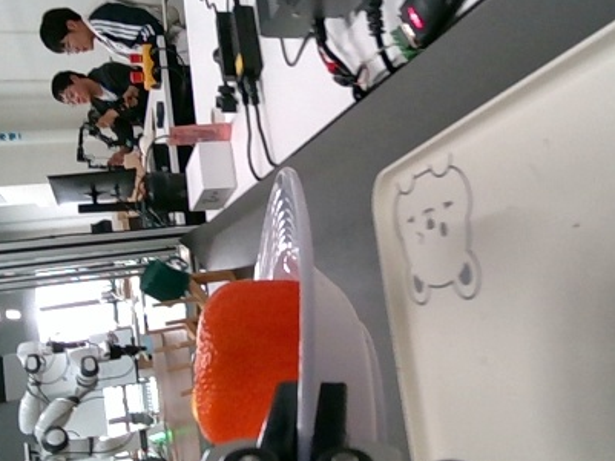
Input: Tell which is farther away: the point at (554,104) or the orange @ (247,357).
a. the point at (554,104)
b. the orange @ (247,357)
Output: a
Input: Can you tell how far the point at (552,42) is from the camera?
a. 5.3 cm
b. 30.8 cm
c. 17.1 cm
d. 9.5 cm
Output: b
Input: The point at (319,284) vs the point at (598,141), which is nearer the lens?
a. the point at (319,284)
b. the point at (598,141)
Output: a
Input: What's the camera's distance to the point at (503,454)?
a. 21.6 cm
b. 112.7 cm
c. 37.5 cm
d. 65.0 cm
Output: c
